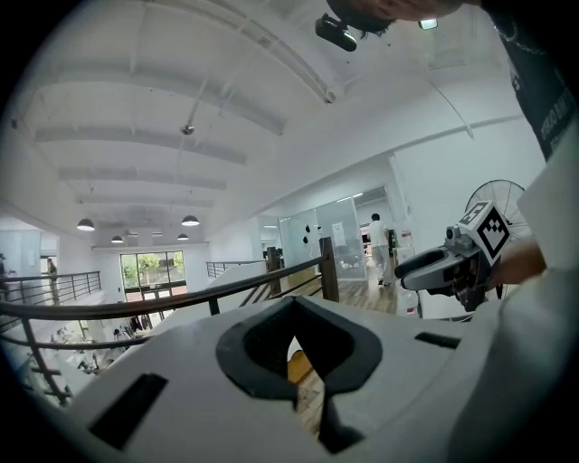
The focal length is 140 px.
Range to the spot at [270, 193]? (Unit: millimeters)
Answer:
About 2908 mm.
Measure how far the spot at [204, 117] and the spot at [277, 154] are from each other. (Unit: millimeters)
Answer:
Straight line: 1681 mm.
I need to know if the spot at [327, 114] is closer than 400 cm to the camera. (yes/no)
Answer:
Yes
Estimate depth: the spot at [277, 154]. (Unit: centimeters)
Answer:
It's about 277.9 cm away.
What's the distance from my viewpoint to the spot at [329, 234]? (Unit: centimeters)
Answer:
Around 417.4 cm.
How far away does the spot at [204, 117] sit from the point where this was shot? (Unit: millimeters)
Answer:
1909 mm from the camera.
